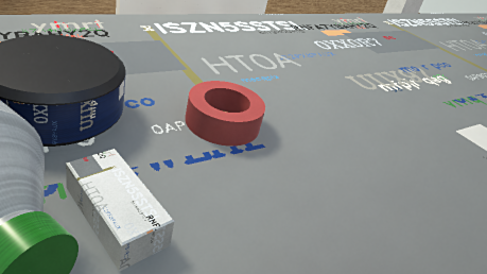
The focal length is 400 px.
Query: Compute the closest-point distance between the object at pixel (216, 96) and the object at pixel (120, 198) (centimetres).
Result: 6.3
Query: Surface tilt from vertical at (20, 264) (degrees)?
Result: 0
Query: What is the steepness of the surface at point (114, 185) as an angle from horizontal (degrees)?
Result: 0
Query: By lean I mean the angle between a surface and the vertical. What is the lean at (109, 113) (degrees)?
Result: 0
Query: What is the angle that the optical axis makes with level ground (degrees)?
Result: 34
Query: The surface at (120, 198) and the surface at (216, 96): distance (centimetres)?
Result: 12.4
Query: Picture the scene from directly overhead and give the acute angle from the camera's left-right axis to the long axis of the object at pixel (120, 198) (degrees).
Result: 48
